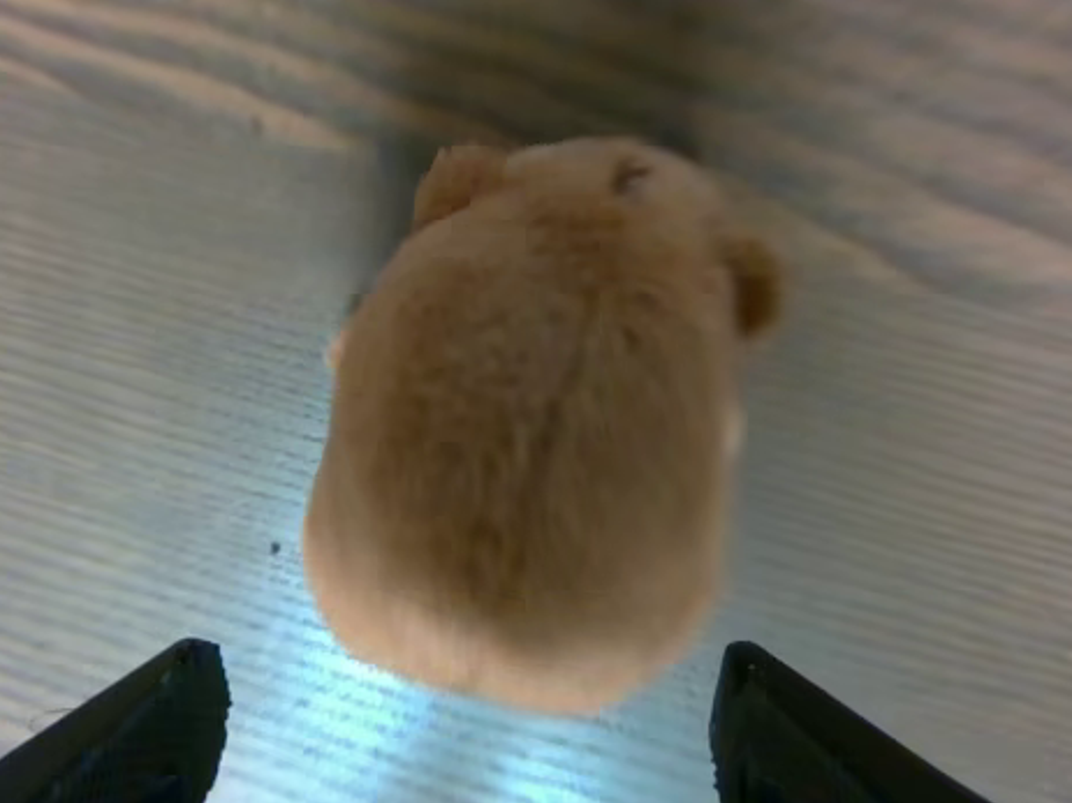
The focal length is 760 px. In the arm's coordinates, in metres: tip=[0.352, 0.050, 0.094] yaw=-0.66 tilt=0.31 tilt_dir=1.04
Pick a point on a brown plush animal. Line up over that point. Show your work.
Brown plush animal: pixel (522, 505)
Going straight down, the gripper lands at: (457, 613)
Gap right in the image ≈ 0.009 m
Gap up in the image ≈ 0.017 m
Image right, in the arm's axes = (cos(yaw), sin(yaw)) = (cos(-0.66), sin(-0.66)) = (0.790, -0.613)
Image up, in the arm's axes = (-sin(yaw), cos(yaw)) = (0.613, 0.790)
Move = gap right × image right + gap up × image up = 0.009 × (0.790, -0.613) + 0.017 × (0.613, 0.790) = (0.018, 0.008) m
Target = tip + move = (0.352, 0.050) + (0.018, 0.008) = (0.370, 0.058) m
Distance to move = √(0.018² + 0.008²) = 0.01970 m
Lined up before moving (within 0.02 m)? 0.01970 < 0.02, so yes
